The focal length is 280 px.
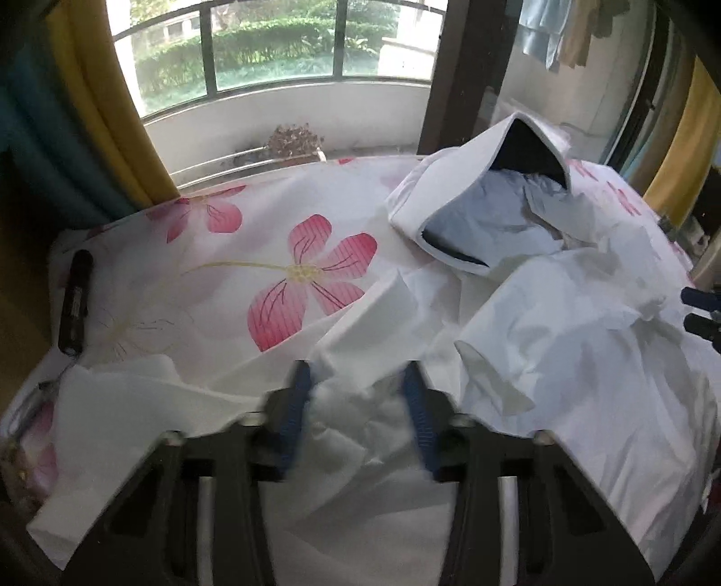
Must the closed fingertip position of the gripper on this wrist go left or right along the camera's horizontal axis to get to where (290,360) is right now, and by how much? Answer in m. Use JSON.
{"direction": "left", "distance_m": 0.033}

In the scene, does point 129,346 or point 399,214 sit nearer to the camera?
point 129,346

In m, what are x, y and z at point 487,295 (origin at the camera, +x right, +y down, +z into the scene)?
(0.088, 0.000, 0.171)

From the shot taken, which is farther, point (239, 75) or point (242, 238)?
point (239, 75)

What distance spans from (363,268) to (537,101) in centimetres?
230.1

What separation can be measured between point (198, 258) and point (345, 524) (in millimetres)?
178

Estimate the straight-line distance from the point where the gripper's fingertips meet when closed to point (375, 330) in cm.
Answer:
2.0

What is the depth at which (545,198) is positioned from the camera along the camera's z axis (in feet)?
0.807

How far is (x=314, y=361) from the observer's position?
0.409ft

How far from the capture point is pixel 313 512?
0.303ft

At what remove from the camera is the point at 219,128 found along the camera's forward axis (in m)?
1.158

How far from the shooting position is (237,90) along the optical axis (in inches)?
43.22

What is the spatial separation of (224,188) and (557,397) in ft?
0.983

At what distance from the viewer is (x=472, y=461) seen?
0.202 feet

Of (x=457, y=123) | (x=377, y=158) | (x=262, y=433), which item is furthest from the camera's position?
(x=457, y=123)

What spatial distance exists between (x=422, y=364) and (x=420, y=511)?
7.4 centimetres

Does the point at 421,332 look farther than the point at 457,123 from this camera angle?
No

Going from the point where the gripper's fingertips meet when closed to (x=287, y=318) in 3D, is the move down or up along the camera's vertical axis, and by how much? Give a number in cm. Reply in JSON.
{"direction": "up", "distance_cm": 2.2}

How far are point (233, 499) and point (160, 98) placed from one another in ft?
5.610

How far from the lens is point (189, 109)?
39.39 inches

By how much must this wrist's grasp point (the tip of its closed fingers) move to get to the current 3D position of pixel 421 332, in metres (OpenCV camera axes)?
(0.035, -0.014, 0.015)

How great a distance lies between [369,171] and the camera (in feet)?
0.806

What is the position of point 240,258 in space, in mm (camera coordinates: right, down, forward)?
(-76, -24, 171)

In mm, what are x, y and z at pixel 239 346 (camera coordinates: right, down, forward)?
(-62, 27, 137)

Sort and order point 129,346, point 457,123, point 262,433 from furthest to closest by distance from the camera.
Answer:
point 457,123 → point 129,346 → point 262,433

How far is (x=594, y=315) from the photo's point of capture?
0.161 meters

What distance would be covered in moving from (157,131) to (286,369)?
1586 mm
